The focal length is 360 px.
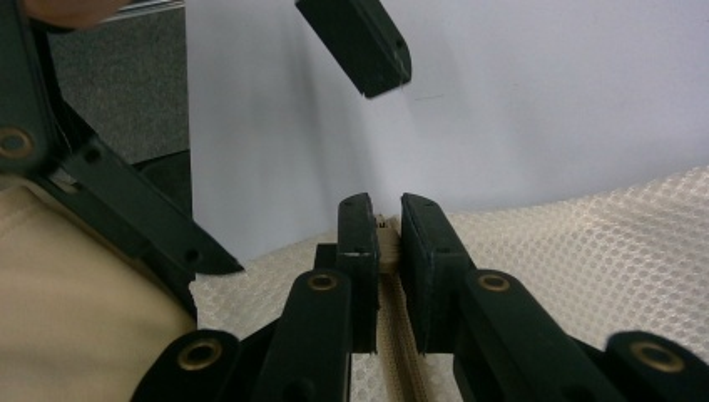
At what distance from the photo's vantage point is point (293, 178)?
0.166 m

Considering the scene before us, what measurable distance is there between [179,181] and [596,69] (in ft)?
0.843

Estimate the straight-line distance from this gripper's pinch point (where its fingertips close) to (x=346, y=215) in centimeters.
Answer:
2.6

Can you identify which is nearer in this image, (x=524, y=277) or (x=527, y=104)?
(x=524, y=277)

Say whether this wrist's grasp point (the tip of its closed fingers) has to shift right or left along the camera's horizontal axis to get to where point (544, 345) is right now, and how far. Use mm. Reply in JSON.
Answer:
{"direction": "right", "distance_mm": 19}

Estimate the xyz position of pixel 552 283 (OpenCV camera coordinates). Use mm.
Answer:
(77, 32, 140)

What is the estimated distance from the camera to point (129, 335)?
19.1 centimetres

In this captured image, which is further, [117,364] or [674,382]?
[117,364]

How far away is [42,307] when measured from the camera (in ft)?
0.598

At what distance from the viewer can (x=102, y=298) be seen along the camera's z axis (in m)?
0.194

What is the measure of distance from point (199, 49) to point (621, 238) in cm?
21.4

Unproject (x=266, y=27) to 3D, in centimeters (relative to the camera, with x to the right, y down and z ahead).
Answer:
(-4.7, -9.2, 19.4)

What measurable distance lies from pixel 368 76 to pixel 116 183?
8.8 cm

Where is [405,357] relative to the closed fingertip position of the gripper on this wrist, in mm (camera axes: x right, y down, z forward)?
(4, 32, -23)

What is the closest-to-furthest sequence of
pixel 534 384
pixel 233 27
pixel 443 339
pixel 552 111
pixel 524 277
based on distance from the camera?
pixel 534 384 → pixel 443 339 → pixel 524 277 → pixel 552 111 → pixel 233 27

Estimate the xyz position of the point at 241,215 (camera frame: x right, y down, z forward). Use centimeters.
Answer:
(-5.0, 0.7, 16.2)

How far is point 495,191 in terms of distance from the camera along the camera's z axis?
158mm

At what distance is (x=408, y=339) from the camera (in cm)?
9.1

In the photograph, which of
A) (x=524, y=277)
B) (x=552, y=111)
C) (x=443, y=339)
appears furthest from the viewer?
(x=552, y=111)

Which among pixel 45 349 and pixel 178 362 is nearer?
pixel 178 362

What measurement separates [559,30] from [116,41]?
1.119 m

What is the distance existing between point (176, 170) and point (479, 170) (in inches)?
8.22

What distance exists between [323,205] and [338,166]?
0.76 inches

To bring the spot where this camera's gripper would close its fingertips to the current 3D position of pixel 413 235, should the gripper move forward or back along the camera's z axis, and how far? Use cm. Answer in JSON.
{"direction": "back", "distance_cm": 3.2}

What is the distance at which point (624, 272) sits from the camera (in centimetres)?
13.6

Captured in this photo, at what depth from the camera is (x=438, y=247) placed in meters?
0.072

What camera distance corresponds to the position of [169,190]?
25.1cm
